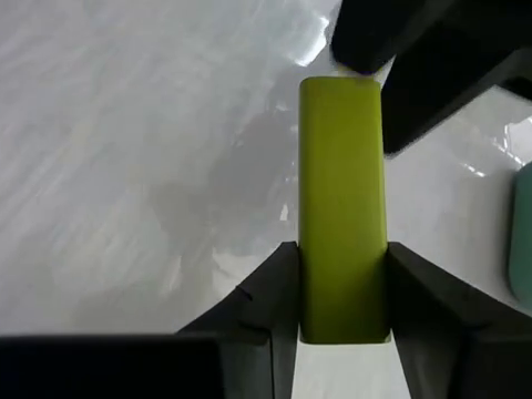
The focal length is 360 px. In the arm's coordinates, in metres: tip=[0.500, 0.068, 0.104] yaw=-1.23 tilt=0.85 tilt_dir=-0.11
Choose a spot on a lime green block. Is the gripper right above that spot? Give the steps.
Lime green block: pixel (341, 205)
Spot straight below the gripper: (338, 261)
Error right in the picture ~ -0.007 m
Error up in the picture ~ 0.012 m
Picture right, in the arm's axes = (cos(yaw), sin(yaw)) = (cos(-1.23), sin(-1.23)) = (0.334, -0.942)
Picture up, in the arm's axes = (-sin(yaw), cos(yaw)) = (0.942, 0.334)
Move = error right * picture right + error up * picture up = -0.007 * (0.334, -0.942) + 0.012 * (0.942, 0.334) = (0.009, 0.011) m
Goal = tip + move = (0.500, 0.068) + (0.009, 0.011) = (0.509, 0.079) m
Distance to move = sqrt(0.009**2 + 0.011**2) = 0.014 m
Lined up (within 0.02 m)? 0.014 < 0.02, so yes
